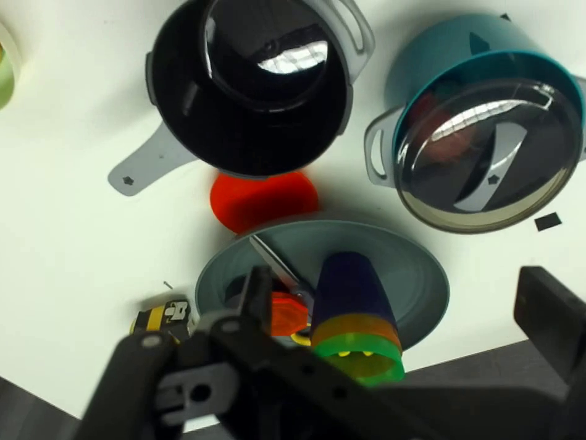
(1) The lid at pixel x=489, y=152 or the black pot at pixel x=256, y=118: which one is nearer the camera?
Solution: the lid
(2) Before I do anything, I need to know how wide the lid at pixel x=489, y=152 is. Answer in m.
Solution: 0.110 m
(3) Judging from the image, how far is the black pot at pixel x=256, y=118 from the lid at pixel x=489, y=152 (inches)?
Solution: 6.4 in
